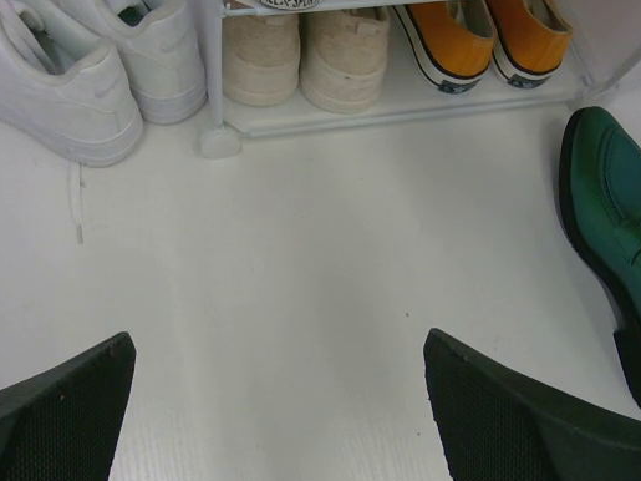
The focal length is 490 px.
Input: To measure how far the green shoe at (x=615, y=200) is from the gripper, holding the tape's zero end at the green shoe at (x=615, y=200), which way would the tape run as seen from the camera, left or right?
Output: left
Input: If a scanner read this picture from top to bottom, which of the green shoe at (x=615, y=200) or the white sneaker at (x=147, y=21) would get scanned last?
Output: the green shoe
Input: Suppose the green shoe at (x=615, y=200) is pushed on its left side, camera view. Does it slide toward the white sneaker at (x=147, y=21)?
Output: no
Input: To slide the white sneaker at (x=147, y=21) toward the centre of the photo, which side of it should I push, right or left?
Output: left
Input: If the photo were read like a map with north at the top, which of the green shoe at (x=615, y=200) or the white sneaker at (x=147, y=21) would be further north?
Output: the white sneaker
